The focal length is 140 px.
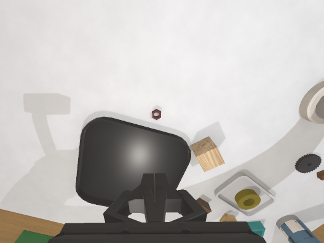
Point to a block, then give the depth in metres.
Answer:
(207, 154), 0.305 metres

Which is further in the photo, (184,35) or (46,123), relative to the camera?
(46,123)

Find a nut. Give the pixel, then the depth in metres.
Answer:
(156, 116), 0.311 metres

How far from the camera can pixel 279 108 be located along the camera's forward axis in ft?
1.087

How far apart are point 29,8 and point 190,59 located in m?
0.282

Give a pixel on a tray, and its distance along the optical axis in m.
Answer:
(125, 158), 0.349 m

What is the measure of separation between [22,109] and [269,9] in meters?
0.501

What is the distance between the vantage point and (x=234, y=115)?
13.00 inches

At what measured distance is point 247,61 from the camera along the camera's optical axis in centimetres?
29.0

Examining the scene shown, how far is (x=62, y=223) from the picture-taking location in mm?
427

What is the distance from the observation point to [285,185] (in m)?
0.422

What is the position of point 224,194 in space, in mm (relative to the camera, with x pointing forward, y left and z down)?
(417, -180, 213)

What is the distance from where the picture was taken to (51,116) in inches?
11.76

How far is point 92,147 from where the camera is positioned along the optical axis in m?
0.331

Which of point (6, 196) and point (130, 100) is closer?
point (130, 100)

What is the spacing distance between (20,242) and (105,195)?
204.0 centimetres

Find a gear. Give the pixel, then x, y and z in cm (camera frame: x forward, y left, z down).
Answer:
(308,163), at (38.5, -36.9, 10.8)

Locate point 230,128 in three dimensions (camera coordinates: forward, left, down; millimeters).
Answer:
(341, -155, 18)

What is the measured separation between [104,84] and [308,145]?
50.0 centimetres

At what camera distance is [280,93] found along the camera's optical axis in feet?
1.047
